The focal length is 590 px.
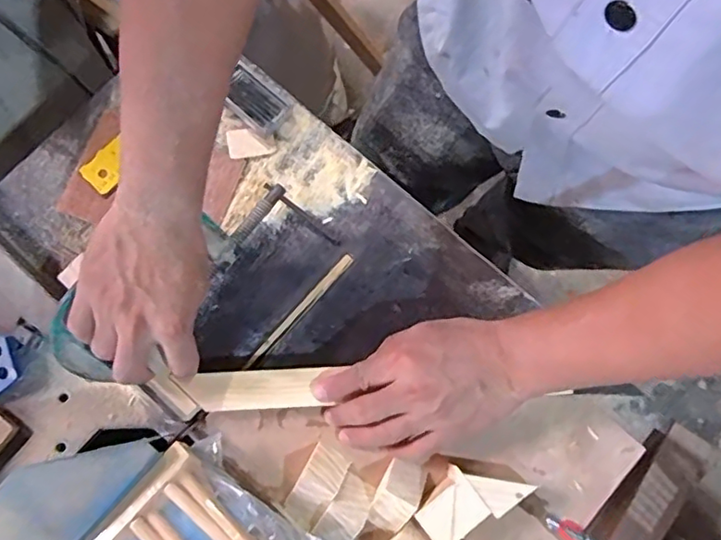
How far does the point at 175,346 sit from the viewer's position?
434 mm

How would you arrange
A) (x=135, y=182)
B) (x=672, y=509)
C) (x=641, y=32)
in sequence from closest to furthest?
1. (x=641, y=32)
2. (x=135, y=182)
3. (x=672, y=509)

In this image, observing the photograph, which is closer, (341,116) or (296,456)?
(296,456)

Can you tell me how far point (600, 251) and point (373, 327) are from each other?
0.289m

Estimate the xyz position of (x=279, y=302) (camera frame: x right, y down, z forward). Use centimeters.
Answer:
(-7.5, 3.1, 54.9)

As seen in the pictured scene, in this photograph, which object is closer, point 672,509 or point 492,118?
point 492,118

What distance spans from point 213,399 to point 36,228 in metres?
0.246

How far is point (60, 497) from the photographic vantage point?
16.38 inches

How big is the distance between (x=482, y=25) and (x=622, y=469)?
0.394 meters

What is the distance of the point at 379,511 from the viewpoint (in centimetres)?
49.5

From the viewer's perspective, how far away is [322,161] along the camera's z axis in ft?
1.905

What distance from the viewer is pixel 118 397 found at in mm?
521

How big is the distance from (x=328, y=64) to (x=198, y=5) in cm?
105.6

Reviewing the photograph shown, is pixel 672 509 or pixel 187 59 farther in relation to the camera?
pixel 672 509

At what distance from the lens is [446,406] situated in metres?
0.473

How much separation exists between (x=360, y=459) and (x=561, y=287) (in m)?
0.983

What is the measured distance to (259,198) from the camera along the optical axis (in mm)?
567

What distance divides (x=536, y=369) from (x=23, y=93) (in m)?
0.736

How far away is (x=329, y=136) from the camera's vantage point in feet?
1.923

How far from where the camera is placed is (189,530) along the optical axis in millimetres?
435

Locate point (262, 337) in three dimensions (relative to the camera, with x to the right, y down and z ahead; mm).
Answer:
(-91, 62, 541)

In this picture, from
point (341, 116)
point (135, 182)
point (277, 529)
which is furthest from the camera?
point (341, 116)

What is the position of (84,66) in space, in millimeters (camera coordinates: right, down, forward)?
(-397, -294, 827)
